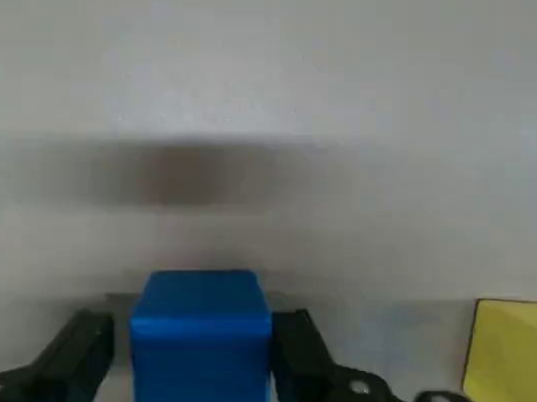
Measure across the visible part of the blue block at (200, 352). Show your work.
True span: about 4.6 cm
Opposite edges: (132, 352), (267, 352)
Apparent span = 267 - 132 = 135 px
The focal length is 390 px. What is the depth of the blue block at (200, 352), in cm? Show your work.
Distance = focal length * true span / apparent span = 390 * 4.6 / 135 = 13.3 cm
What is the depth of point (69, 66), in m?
0.17
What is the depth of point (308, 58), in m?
0.17
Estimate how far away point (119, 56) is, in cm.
16.6
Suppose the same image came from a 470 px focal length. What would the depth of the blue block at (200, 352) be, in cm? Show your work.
Distance = focal length * true span / apparent span = 470 * 4.6 / 135 = 16.0 cm
